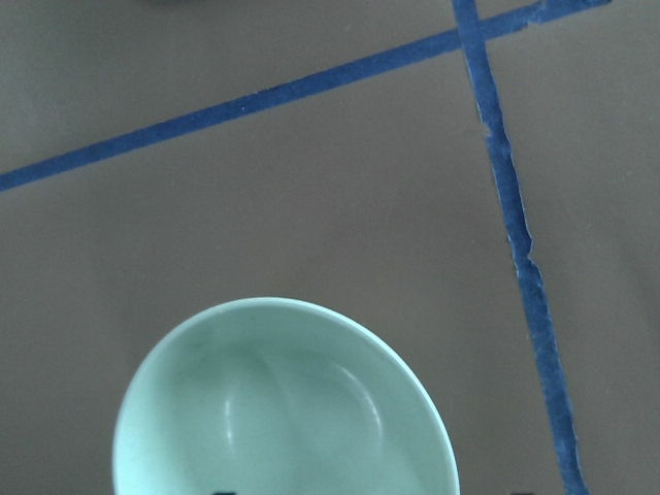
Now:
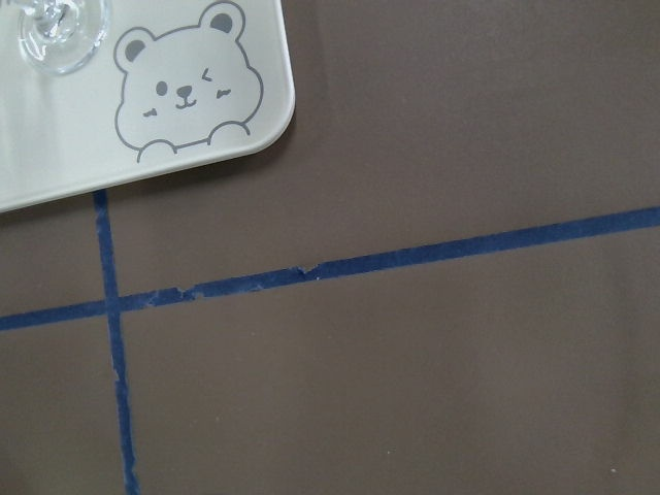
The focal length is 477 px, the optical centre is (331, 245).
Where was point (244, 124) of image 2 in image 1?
out of view
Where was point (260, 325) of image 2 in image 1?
out of view
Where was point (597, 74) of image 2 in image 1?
out of view
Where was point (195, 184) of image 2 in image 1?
out of view
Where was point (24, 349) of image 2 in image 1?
[332, 120]
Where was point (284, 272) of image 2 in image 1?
out of view
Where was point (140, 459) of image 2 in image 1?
[541, 239]
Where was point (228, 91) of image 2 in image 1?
out of view
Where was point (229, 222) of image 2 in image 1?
out of view
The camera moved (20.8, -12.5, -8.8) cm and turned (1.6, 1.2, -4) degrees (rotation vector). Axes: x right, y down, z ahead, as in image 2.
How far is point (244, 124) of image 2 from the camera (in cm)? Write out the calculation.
In image 1: out of view, so can't triangulate
Estimated depth ≈ 29.4 cm
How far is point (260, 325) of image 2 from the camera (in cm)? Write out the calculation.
In image 1: out of view, so can't triangulate
Estimated depth ≈ 28.8 cm
